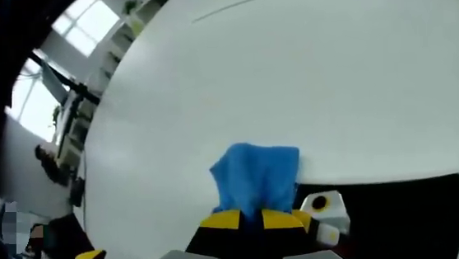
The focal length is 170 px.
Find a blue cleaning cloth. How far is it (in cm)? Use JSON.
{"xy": [255, 178], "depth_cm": 11.2}
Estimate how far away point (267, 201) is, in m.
0.107
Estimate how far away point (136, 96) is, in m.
0.322
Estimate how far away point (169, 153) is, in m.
0.207
